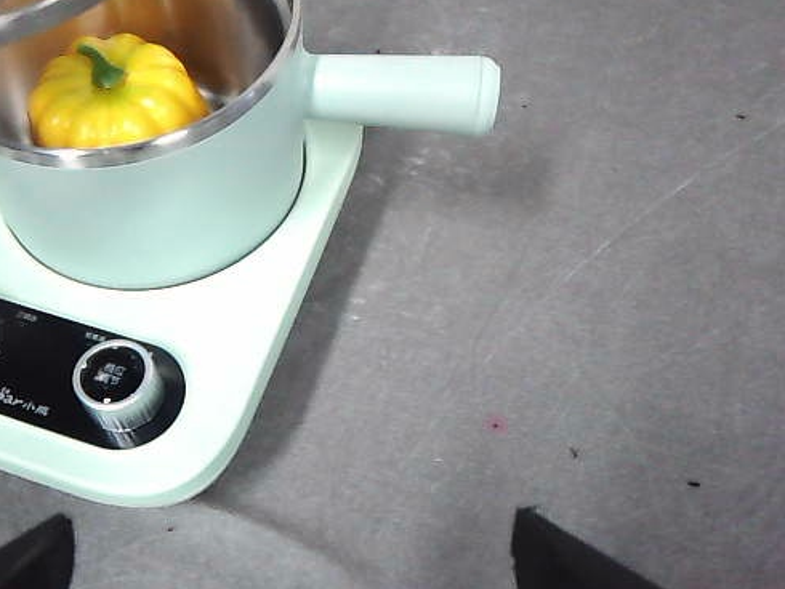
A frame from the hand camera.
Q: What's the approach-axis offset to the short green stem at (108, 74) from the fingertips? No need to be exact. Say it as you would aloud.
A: two hundred forty-three millimetres
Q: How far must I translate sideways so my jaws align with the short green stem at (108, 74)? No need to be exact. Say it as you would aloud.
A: eighty-one millimetres to the left
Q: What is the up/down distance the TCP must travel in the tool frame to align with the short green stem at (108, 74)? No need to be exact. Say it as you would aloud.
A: seventy-five millimetres up
